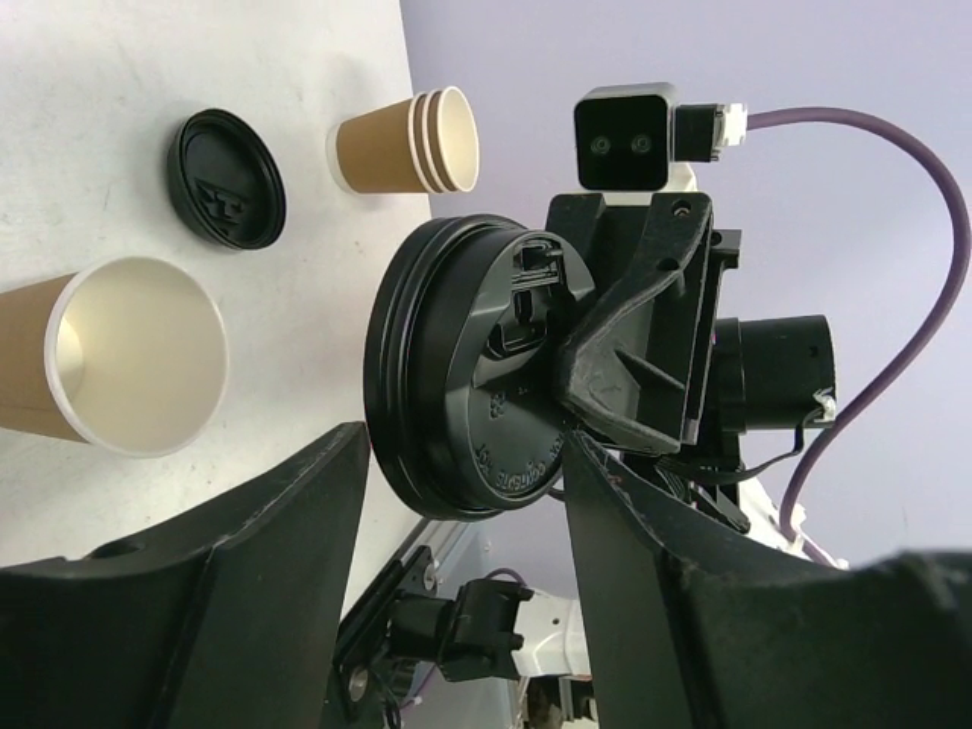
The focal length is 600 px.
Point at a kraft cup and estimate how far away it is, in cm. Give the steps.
Location: (453, 137)
Edges: (444, 89), (463, 192)
Size in the image = sqrt((463 - 444)^2 + (192 - 89)^2) = 105 px
Actual size: about 8.4 cm
Depth = focal length * actual size / size in the image = 600 * 8.4 / 105 = 48.0 cm
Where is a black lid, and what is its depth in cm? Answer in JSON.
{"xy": [224, 175], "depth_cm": 40.4}
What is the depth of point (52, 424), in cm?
23.4
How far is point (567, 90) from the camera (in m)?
0.700
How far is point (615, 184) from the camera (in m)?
0.273
